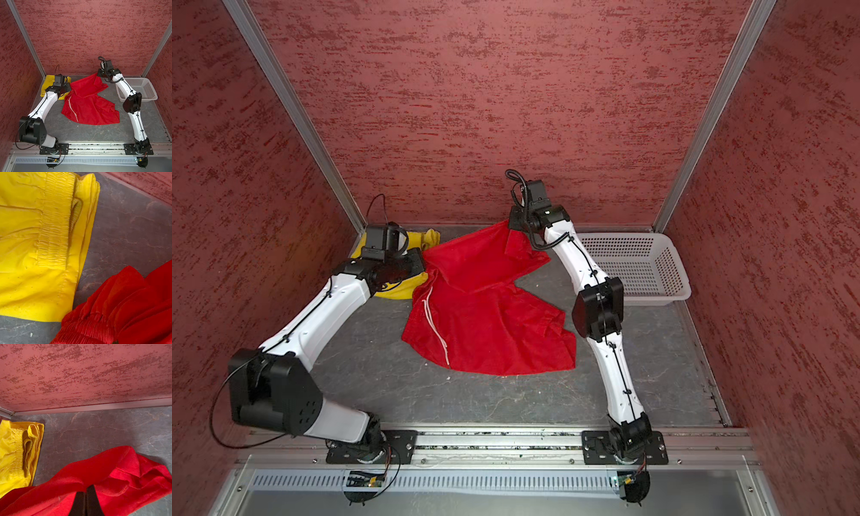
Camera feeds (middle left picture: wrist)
please estimate depth for the point at x=24, y=206
Use inches. 11.1 inches
Could you estimate how far the point at x=24, y=274 is from the camera in inches? 10.4 inches
What's the distance to the point at x=167, y=223 from the camera position in inches? 14.4 inches
i need the depth for the point at x=168, y=229
Use inches. 14.2 inches
How far off is the point at x=159, y=219 from whoever took this picture in inches? 14.4 inches
Do you think the point at x=115, y=173 or the point at x=90, y=200 is closer to the camera? the point at x=90, y=200
How far are the point at x=167, y=223 and the point at x=24, y=206 from each other in inches? 13.5 inches
